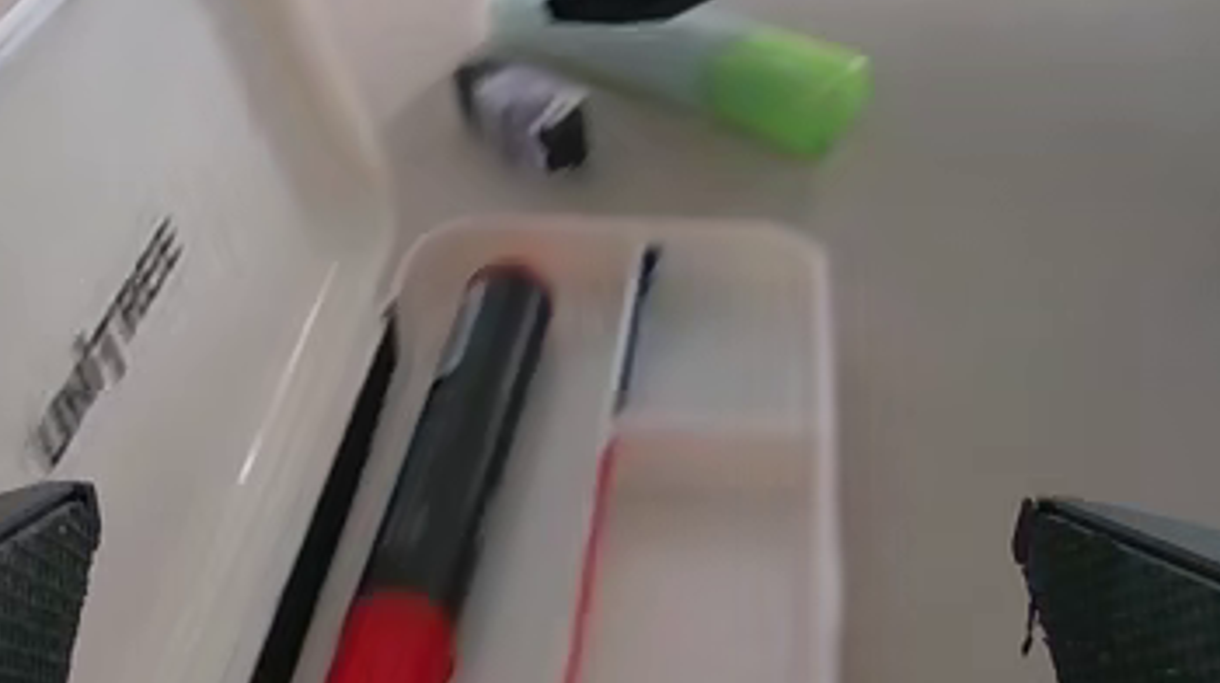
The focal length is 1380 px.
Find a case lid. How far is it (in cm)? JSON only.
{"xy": [102, 263], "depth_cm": 20.0}
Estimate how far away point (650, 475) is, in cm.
24.0
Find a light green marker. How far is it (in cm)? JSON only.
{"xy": [786, 88], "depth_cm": 31.9}
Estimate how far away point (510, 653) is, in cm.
21.8
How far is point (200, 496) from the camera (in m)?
0.220
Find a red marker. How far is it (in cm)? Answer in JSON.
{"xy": [388, 670], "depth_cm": 20.3}
